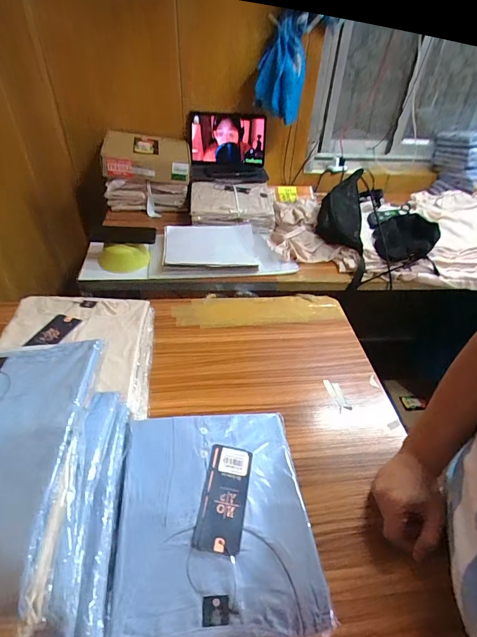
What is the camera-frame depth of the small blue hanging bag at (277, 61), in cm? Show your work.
Edge pixels: (290, 11), (272, 115)
Physical size across the view ≈ 33.0 cm
Size in pixels = √((290 - 272)² + (115 - 11)²) = 106 px
Focal length ≈ 360 px
Depth = focal length × physical size / size in pixels = 360 × 33.0 / 106 = 112.1 cm
